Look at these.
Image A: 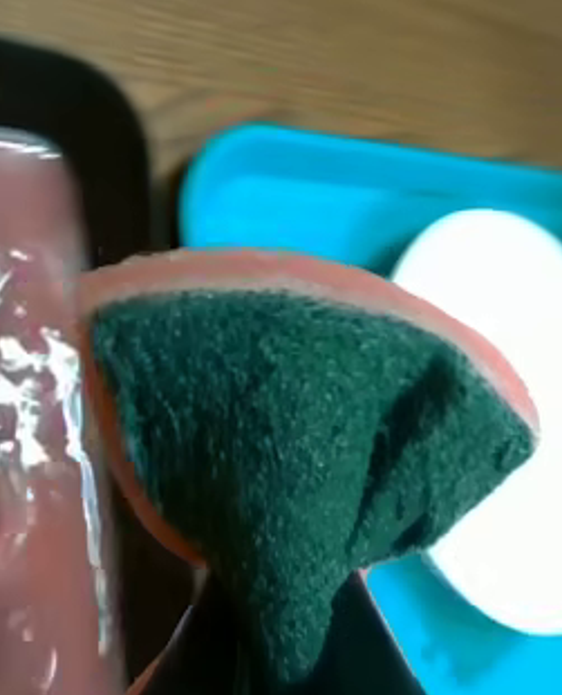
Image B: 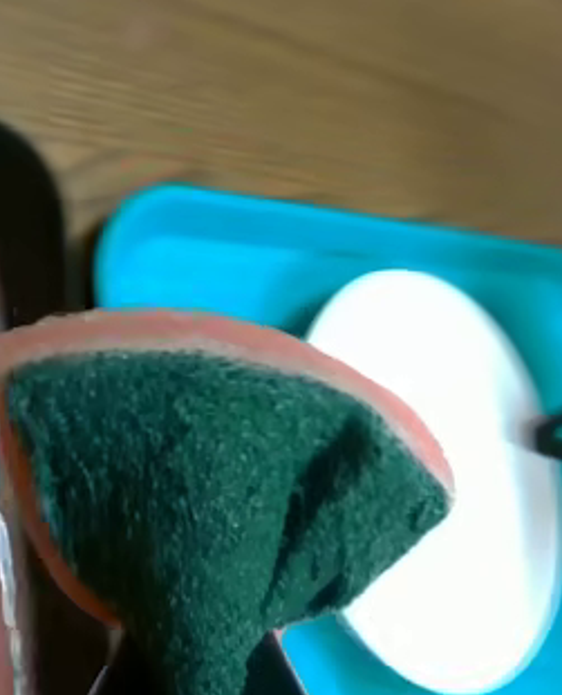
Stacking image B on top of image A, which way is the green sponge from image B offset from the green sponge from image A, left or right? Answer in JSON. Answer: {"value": "left"}
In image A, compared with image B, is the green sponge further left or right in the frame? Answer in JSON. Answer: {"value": "right"}
